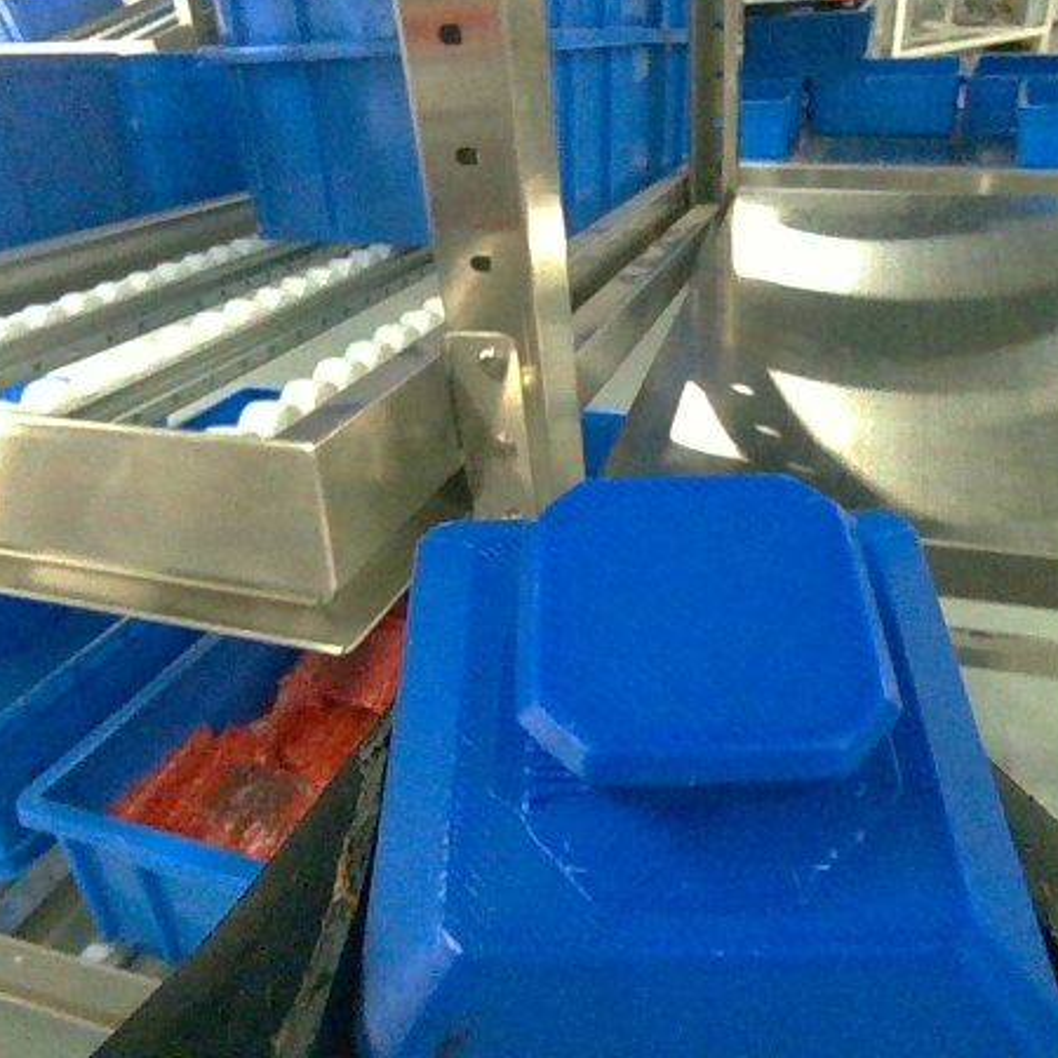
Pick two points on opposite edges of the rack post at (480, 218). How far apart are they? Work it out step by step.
True size: about 6.3 cm
Endpoints: (432, 226), (562, 207)
Size in pixels = sqrt((562 - 432)^2 + (226 - 207)^2) = 131 px
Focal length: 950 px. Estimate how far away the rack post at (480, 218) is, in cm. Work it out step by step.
Depth = focal length * true size / size in pixels = 950 * 6.3 / 131 = 45.7 cm
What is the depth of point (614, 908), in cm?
6.1
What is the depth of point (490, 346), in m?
0.473
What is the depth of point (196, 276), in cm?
84.0
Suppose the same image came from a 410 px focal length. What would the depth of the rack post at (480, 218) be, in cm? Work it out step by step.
Depth = focal length * true size / size in pixels = 410 * 6.3 / 131 = 19.7 cm
